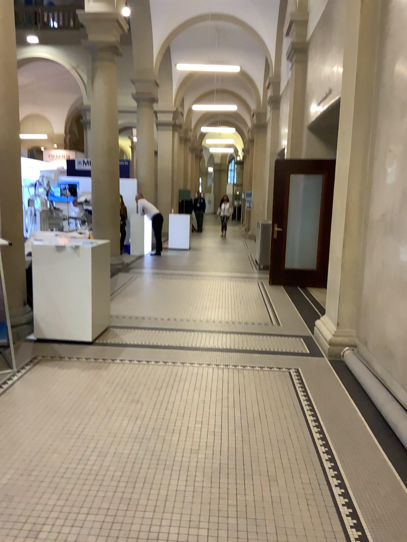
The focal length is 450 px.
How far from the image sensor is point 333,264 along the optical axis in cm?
457

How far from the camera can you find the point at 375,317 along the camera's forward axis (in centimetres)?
382

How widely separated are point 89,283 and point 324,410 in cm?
249

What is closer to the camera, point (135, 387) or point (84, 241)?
point (135, 387)

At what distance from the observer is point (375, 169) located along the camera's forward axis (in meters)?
3.91

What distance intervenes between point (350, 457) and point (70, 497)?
61.0 inches

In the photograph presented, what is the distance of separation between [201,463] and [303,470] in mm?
560

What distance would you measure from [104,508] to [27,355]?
2141mm

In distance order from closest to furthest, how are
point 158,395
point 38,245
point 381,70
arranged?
point 158,395, point 381,70, point 38,245

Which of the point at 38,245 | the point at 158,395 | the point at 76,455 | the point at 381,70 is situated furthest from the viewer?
the point at 38,245

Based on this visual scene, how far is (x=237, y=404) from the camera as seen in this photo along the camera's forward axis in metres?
3.22

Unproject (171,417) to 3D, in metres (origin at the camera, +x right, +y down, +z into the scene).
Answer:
(-0.21, 1.01, 3.01)

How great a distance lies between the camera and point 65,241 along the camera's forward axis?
4.54m

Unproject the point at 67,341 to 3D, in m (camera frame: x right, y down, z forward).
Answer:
(-1.34, 0.75, 4.49)

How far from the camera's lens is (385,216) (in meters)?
3.67

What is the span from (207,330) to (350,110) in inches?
102

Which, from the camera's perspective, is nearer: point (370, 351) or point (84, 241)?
point (370, 351)

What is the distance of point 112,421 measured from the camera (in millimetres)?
2926

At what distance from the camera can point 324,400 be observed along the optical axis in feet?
10.9

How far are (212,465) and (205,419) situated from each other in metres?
0.50

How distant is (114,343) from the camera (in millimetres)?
4418

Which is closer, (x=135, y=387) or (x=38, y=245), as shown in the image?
(x=135, y=387)

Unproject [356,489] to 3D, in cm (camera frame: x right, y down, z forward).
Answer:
(79, 116, 233)
